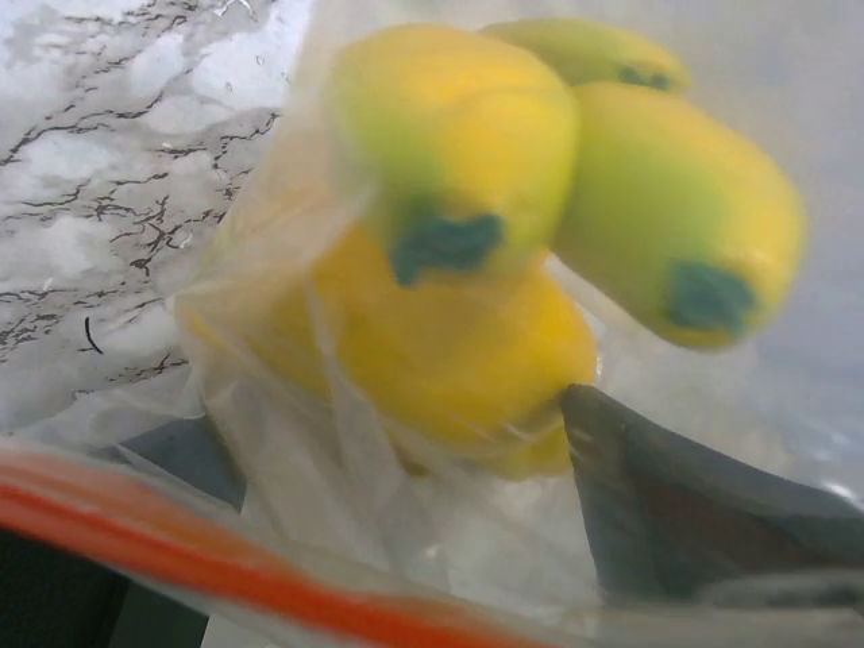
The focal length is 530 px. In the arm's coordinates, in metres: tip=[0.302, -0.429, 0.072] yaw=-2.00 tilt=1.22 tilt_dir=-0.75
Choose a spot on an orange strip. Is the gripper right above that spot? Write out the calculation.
Orange strip: pixel (76, 506)
Spot straight below the gripper: (411, 396)
Gap right in the image ≈ -0.081 m
Gap up in the image ≈ -0.022 m
Image right, in the arm's axes = (cos(yaw), sin(yaw)) = (cos(-2.00), sin(-2.00)) = (-0.416, -0.909)
Image up, in the arm's axes = (-sin(yaw), cos(yaw)) = (0.909, -0.416)
Move = gap right × image right + gap up × image up = -0.081 × (-0.416, -0.909) + (-0.022) × (0.909, -0.416) = (0.014, 0.083) m
New position = tip + move = (0.302, -0.429) + (0.014, 0.083) = (0.316, -0.346) m
Distance to move = √(0.014² + 0.083²) = 0.084 m
Lined up (within 0.02 m)? 0.084 ≥ 0.02, so no
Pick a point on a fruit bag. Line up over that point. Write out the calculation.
Fruit bag: pixel (400, 350)
Spot straight below the gripper: (411, 396)
Gap right in the image ≈ -0.010 m
Gap up in the image ≈ 0.011 m
Image right, in the arm's axes = (cos(yaw), sin(yaw)) = (cos(-2.00), sin(-2.00)) = (-0.416, -0.909)
Image up, in the arm's axes = (-sin(yaw), cos(yaw)) = (0.909, -0.416)
Move = gap right × image right + gap up × image up = -0.010 × (-0.416, -0.909) + 0.011 × (0.909, -0.416) = (0.014, 0.005) m
New position = tip + move = (0.302, -0.429) + (0.014, 0.005) = (0.316, -0.424) m
Distance to move = √(0.014² + 0.005²) = 0.015 m
Already lined up (within 0.02 m)? 0.015 < 0.02, so yes
